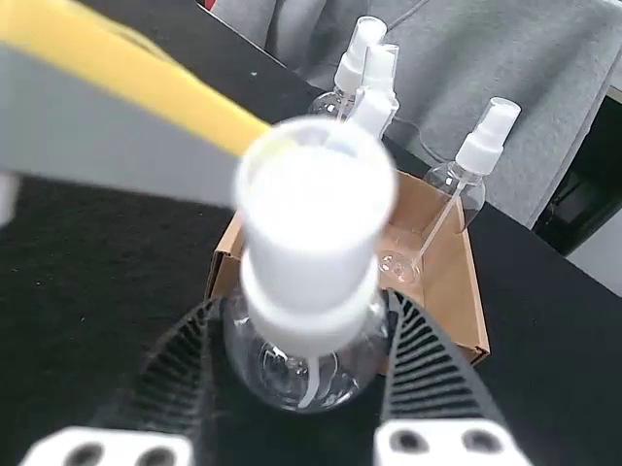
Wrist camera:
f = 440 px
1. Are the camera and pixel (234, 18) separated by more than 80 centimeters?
No
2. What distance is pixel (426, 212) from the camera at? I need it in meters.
0.339
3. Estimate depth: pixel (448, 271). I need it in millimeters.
298
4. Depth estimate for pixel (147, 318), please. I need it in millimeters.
241
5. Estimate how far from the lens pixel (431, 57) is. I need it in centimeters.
51.8
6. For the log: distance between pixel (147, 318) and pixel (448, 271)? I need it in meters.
0.193
